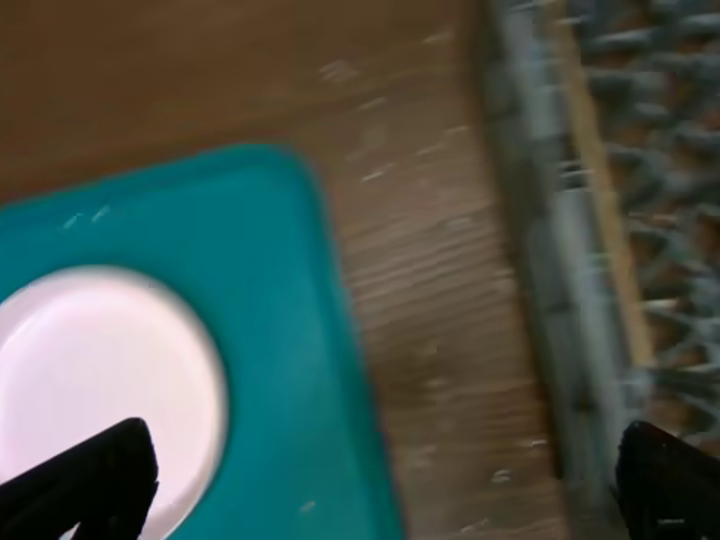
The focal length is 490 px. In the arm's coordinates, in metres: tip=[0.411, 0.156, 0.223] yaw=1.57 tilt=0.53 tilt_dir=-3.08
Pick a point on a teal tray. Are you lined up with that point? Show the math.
Teal tray: at (206, 219)
Spot straight below the gripper: (399, 356)
Gap right in the image ≈ -0.134 m
Gap up in the image ≈ 0.093 m
Image right, in the arm's axes = (cos(yaw), sin(yaw)) = (cos(1.57), sin(1.57)) = (0.001, 1.000)
Image up, in the arm's axes = (-sin(yaw), cos(yaw)) = (-1.000, 0.001)
Move = gap right × image right + gap up × image up = -0.134 × (0.001, 1.000) + 0.093 × (-1.000, 0.001) = (-0.093, -0.134) m
Goal = tip + move = (0.411, 0.156) + (-0.093, -0.134) = (0.318, 0.022) m
Distance to move = √((-0.093)² + (-0.134)²) = 0.163 m
Lined up (within 0.02 m)? 0.163 ≥ 0.02, so no
